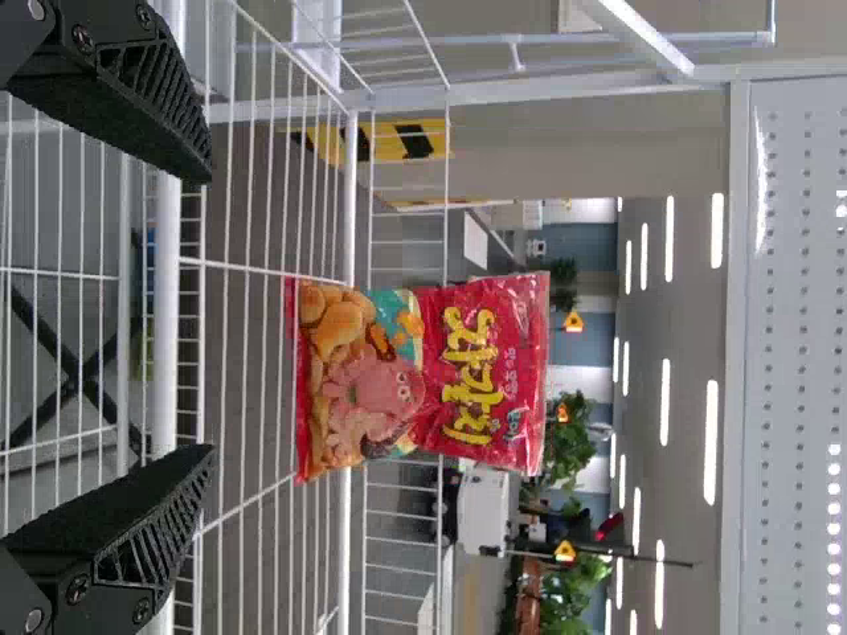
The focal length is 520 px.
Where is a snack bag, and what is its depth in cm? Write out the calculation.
Position in the image: (404, 369)
Opposite edges: (297, 379), (544, 374)
Apparent size = √((544 − 297)² + (379 − 374)²) = 247 px
True size ≈ 20.5 cm
Distance from the camera = focal length × true size ÷ apparent size = 520 × 20.5 ÷ 247 = 43.2 cm
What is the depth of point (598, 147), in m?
1.52
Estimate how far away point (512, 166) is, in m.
1.74
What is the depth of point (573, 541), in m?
5.24
